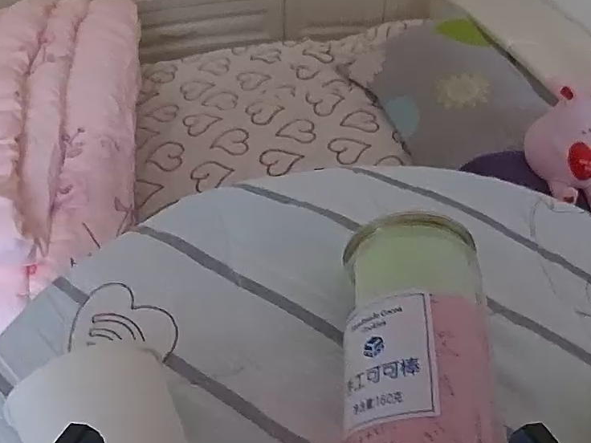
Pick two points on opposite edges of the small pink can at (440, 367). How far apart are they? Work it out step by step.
Actual span ≈ 5.9 cm
Endpoints: (345, 367), (492, 367)
Span in the image = 492 - 345 = 147 px
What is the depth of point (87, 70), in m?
0.859
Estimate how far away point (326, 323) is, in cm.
25.9
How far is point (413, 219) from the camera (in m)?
0.224
